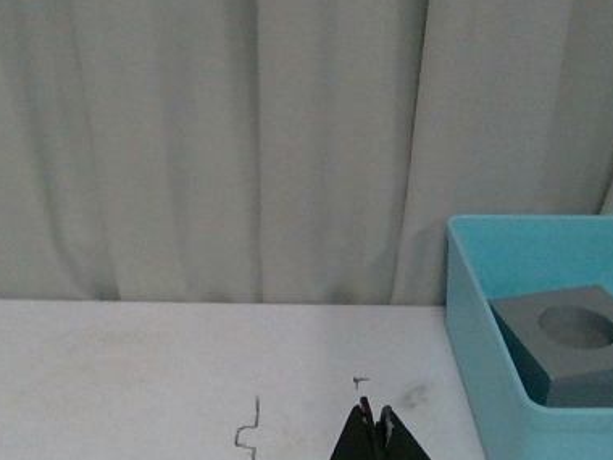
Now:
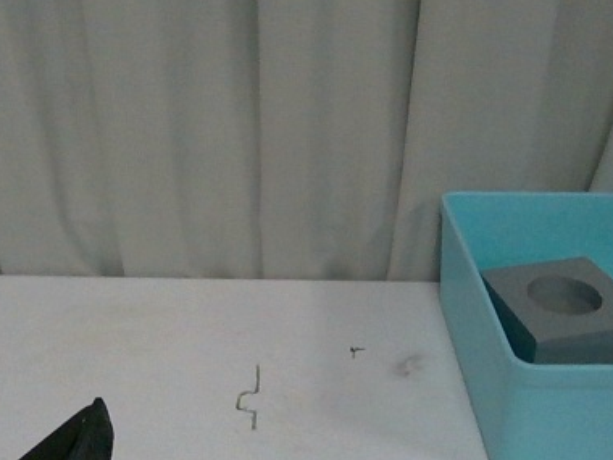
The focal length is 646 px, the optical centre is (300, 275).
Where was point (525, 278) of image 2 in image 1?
[536, 308]
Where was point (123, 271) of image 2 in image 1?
[118, 296]
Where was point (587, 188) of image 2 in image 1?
[599, 210]
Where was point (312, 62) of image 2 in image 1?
[313, 82]
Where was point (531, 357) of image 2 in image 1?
[545, 398]
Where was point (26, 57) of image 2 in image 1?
[16, 77]
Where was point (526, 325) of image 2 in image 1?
[539, 360]
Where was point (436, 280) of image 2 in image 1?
[442, 304]
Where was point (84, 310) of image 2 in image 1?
[78, 337]
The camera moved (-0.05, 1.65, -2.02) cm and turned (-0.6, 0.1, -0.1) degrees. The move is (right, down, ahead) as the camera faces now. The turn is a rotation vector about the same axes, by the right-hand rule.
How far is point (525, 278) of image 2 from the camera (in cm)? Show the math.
Same point in image 1: (536, 308)
Lens distortion: small
With the camera's turn undone = (536, 308) rotated by (0.6, -0.1, 0.1) degrees = (535, 302)
Shift in y = 302 - 278 = 24 px
Pixels from centre = 302 - 275 = 27 px
Depth = (focal length * move down - pixels from centre * move ahead) / shift = (646 * 1.65 - 27 * (-2.02)) / 24 = (1065.9 - (-54.54)) / 24 = 1120.44 / 24 = 46.7 cm
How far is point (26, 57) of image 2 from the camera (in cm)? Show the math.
Same point in image 1: (16, 77)
Lens distortion: small
With the camera's turn undone = (16, 77) rotated by (0.6, -0.1, 0.1) degrees = (14, 69)
Shift in x = 14 - 26 = -12 px
Pixels from centre = 14 - 300 = -286 px
Depth = (focal length * move right - pixels from centre * move ahead) / shift = (646 * (-0.05) - (-286) * (-2.02)) / (-12) = (-32.3 - 577.72) / (-12) = -610.02 / (-12) = 50.8 cm
